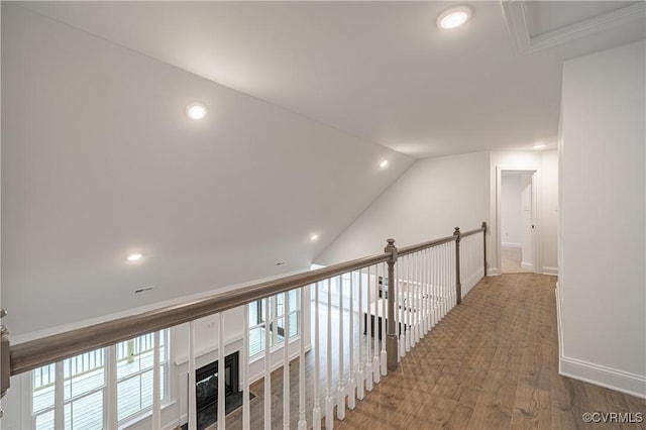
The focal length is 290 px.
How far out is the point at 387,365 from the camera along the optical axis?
7.43 feet

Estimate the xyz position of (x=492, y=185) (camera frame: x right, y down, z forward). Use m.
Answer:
(3.07, -0.54, 5.30)

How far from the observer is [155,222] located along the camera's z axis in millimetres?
3480

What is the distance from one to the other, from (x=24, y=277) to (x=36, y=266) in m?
0.20

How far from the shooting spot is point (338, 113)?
3.27m

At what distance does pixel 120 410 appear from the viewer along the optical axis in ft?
13.8

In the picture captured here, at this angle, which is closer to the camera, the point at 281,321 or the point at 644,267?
the point at 644,267

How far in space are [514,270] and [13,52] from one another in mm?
7303

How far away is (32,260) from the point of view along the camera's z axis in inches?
119

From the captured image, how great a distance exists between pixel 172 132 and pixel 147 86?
49 cm

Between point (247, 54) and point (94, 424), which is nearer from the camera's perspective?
point (247, 54)

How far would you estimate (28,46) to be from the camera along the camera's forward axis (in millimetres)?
1768

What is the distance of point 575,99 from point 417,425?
2464 mm

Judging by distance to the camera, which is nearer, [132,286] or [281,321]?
[132,286]

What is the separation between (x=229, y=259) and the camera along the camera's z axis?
525 cm

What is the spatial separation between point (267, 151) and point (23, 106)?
209 centimetres

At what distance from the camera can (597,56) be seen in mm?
2055

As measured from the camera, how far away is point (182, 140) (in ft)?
9.21

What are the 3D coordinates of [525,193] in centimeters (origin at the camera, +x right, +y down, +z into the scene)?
(435, -47, 629)

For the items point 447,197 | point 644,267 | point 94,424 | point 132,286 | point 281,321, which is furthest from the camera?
point 281,321

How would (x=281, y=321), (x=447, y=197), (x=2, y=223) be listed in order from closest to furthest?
(x=2, y=223) → (x=447, y=197) → (x=281, y=321)

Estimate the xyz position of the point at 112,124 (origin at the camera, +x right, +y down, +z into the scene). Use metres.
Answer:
(-1.69, -0.73, 2.35)

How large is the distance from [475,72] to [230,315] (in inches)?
228
